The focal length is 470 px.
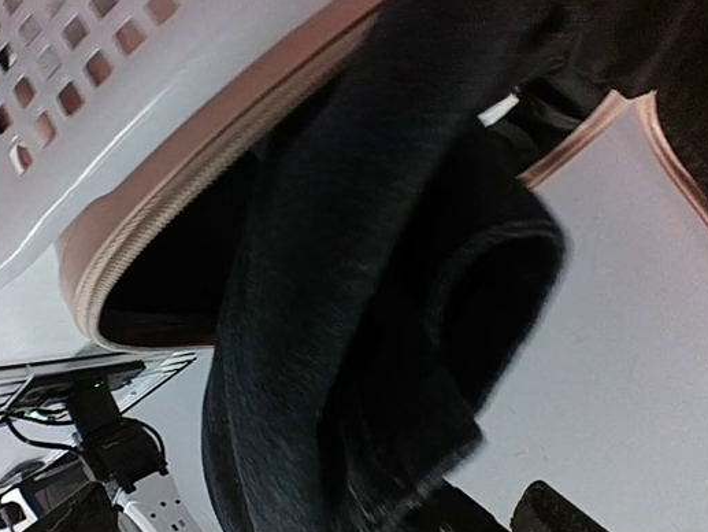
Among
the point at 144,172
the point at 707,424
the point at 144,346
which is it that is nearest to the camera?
the point at 144,172

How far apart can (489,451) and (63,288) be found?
54.3 centimetres

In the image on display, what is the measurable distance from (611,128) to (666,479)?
45.3cm

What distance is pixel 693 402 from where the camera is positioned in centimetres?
47.0

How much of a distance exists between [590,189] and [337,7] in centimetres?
52.3

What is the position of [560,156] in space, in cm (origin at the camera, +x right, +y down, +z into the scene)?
(22.5, -11.8, 46.6)

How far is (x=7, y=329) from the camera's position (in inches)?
12.43

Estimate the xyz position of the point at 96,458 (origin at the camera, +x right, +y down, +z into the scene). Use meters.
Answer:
(-0.279, 0.211, 0.427)

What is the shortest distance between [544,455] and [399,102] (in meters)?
0.560

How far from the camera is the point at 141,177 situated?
10.6 centimetres

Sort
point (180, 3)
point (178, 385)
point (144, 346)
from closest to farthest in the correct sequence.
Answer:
point (180, 3) < point (144, 346) < point (178, 385)

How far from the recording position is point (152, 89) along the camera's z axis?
3.50 inches

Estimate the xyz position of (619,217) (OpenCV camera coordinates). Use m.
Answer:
(0.328, -0.061, 0.513)

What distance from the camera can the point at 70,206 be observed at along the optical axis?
100 millimetres

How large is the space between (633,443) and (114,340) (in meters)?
0.585

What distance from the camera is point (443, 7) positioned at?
0.281 feet

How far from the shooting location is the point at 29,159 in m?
0.093

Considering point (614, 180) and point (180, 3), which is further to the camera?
point (614, 180)

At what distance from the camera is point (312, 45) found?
0.098 meters

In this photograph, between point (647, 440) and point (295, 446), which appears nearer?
point (295, 446)

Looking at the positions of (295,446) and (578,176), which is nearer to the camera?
(295,446)

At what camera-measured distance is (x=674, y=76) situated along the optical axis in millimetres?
341

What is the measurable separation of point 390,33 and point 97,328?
0.436 ft
